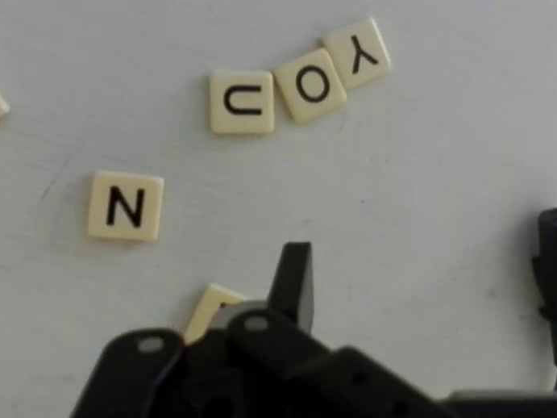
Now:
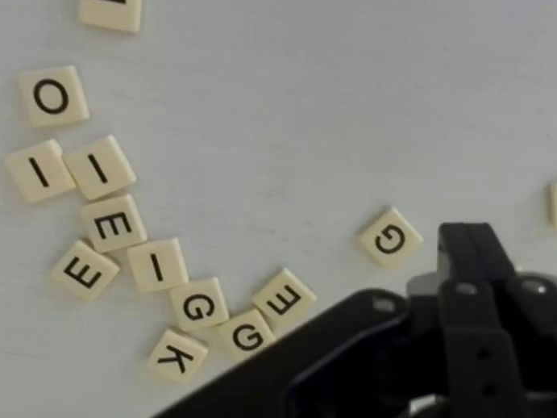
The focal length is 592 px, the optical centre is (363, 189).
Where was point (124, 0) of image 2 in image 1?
out of view
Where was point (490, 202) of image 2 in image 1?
[122, 79]
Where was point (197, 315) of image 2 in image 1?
out of view
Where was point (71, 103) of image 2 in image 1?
out of view
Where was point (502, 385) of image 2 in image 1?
on the gripper
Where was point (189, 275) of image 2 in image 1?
out of view
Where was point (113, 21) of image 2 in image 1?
out of view
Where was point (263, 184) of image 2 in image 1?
out of view
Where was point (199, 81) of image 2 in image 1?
out of view
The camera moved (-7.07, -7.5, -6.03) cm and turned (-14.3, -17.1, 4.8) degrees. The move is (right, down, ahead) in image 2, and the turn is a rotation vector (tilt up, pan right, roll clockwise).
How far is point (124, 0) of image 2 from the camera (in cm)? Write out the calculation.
Match in image 1: out of view, so can't triangulate
Estimated depth ≈ 19.1 cm
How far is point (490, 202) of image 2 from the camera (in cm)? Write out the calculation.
Match in image 1: (122, 79)
Lens distortion: small
With the camera's turn undone = (122, 79) rotated by (14.3, 17.1, -4.8) degrees = (287, -56)
Disparity in y = -56 - 202 = -258 px
Pixels from centre = -56 - 189 = -245 px
Depth = (focal length * move down - pixels from centre * move ahead) / disparity = (592 * (-7.5) - (-245) * (-6.03)) / (-258) = (-4440 - 1477.35) / (-258) = -5917.35 / (-258) = 22.9 cm
